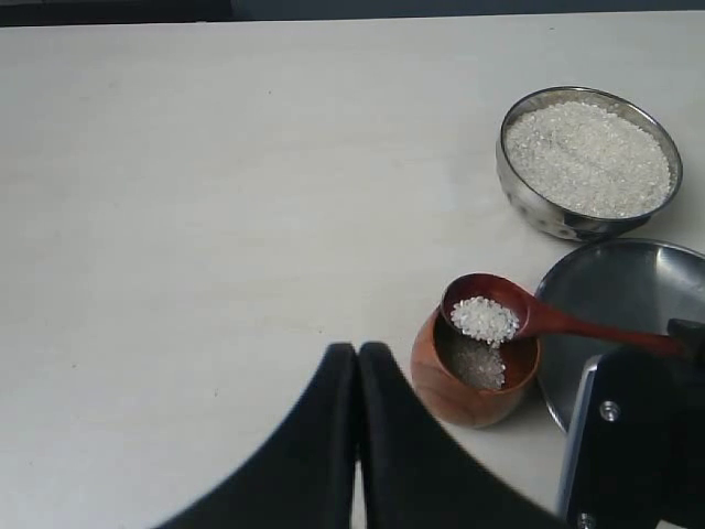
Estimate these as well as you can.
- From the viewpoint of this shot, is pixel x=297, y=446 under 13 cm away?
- yes
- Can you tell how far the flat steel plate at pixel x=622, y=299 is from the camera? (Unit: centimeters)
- 42.1 cm
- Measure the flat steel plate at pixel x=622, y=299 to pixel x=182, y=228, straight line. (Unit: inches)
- 13.9 in
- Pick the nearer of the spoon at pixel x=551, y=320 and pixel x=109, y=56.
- the spoon at pixel x=551, y=320
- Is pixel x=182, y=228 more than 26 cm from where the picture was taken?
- yes
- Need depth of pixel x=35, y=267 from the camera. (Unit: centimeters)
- 42.1 cm
